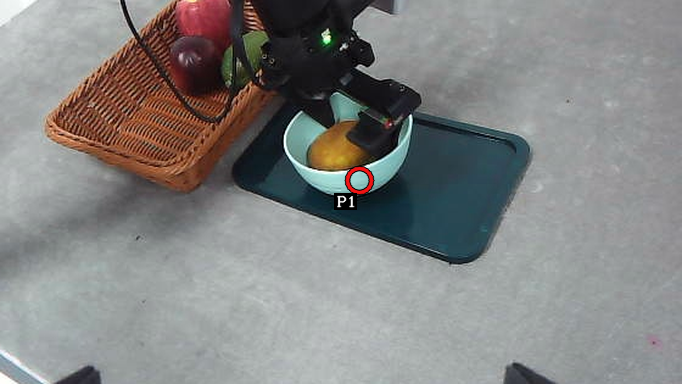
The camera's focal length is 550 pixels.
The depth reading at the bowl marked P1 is 48 centimeters.
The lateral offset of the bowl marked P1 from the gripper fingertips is 5 centimeters to the right.
